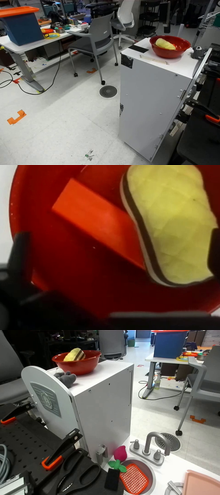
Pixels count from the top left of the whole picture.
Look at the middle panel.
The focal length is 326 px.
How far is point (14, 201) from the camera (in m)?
0.221
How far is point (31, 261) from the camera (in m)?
0.149
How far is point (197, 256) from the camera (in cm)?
19.6
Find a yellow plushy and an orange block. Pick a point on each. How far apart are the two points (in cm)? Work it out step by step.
Yellow plushy: pixel (172, 213), depth ≈ 20.2 cm
Orange block: pixel (96, 219), depth ≈ 24.2 cm
Gap in the image plane ≈ 4.3 cm
Depth gap = 24.2 - 20.2 = 4.0 cm
Total distance = √(gap in the image plane² + depth gap²) = √(4.3² + 4.0²) = 5.9 cm
